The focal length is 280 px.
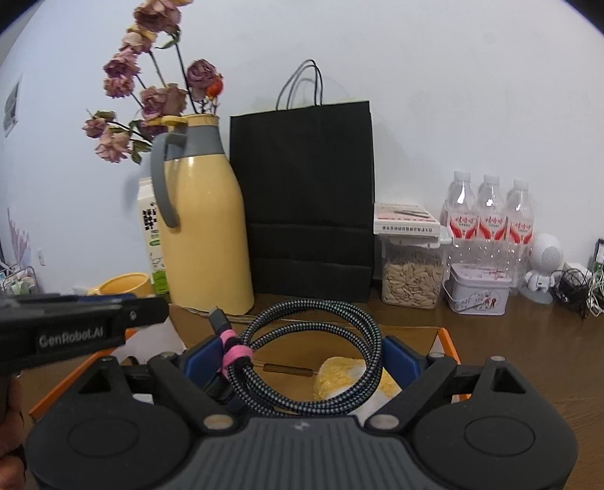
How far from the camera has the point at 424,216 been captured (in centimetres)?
40.9

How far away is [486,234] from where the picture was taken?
43.4 cm

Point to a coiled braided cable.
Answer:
(325, 363)

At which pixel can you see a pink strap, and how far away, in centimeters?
[234, 354], 12.0 centimeters

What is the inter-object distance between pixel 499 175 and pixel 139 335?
64.2 cm

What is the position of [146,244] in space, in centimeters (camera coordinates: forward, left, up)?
(48.9, 30.0, 0.7)

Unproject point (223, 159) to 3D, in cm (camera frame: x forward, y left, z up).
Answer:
(39.0, 11.4, 12.6)

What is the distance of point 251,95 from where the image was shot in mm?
543

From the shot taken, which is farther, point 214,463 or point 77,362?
point 77,362

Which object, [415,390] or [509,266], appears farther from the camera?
[509,266]

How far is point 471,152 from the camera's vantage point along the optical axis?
0.451 metres

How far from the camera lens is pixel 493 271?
1.320 ft

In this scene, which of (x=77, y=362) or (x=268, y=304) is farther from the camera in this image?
(x=268, y=304)

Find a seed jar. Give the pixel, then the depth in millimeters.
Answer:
[412,280], 418 millimeters

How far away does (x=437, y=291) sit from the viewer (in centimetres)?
41.0

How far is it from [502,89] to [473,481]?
626 millimetres

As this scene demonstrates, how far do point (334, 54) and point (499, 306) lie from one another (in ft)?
1.832

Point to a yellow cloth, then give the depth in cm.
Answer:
[344, 374], 21.4 cm

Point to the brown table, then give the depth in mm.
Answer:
(530,359), 263 mm

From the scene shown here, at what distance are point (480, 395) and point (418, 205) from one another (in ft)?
1.657

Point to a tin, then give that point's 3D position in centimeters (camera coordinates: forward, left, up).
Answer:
[479, 293], at (38.2, -28.3, -7.1)

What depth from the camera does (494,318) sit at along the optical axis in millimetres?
374

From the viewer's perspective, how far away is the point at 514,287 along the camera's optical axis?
1.424ft
